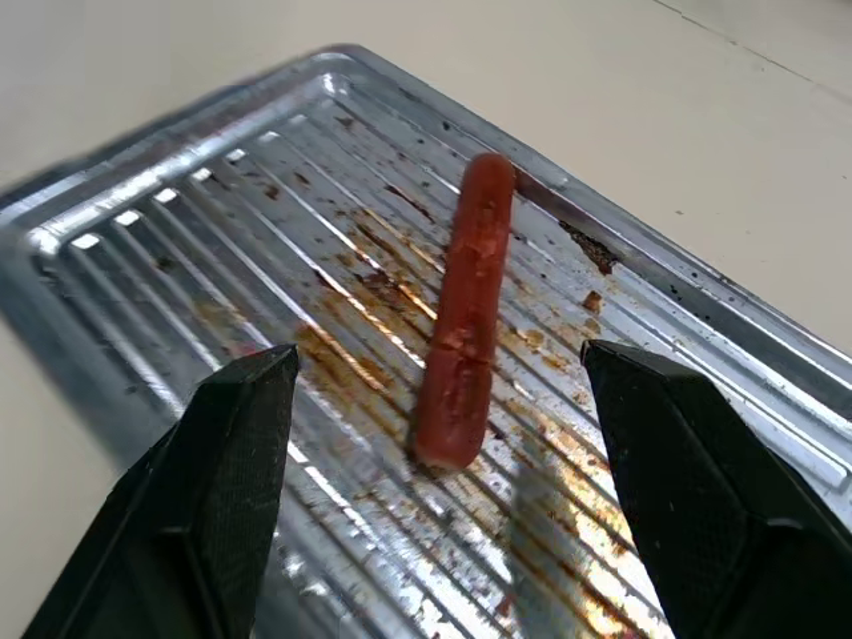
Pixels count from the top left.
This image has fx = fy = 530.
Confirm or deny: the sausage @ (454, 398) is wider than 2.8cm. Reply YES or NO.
NO.
